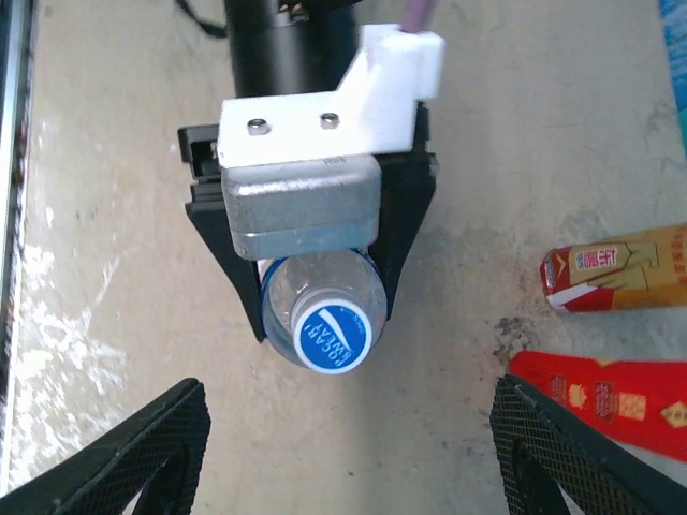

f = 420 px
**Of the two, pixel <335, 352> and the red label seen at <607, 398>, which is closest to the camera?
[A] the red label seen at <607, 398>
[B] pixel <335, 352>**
B

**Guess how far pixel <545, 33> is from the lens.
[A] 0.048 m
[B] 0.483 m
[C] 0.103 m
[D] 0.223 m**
B

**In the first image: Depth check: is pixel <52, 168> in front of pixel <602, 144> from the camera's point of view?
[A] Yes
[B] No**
A

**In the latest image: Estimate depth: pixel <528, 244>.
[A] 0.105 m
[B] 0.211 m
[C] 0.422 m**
C

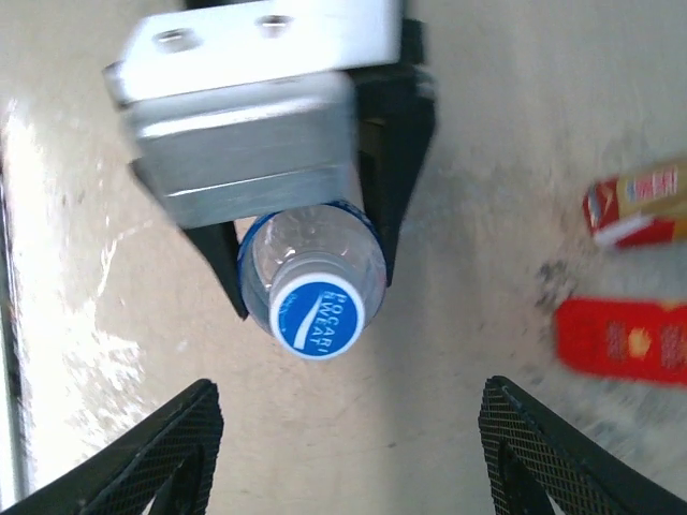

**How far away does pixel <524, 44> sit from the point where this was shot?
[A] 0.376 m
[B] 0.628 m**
A

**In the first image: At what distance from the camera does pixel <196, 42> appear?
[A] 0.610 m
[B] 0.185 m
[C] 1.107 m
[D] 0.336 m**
D

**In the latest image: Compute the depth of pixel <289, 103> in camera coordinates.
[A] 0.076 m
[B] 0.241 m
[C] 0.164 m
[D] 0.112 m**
A

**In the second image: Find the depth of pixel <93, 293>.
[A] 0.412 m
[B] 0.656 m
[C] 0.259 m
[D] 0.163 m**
C

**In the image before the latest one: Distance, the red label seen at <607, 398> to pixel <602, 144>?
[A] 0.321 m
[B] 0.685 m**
A

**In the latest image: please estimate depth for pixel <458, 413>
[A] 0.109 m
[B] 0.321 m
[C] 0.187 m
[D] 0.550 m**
B

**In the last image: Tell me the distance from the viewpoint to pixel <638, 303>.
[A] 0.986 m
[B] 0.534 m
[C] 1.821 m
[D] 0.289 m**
D

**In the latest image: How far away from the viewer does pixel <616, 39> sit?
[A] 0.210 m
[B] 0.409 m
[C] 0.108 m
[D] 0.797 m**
B

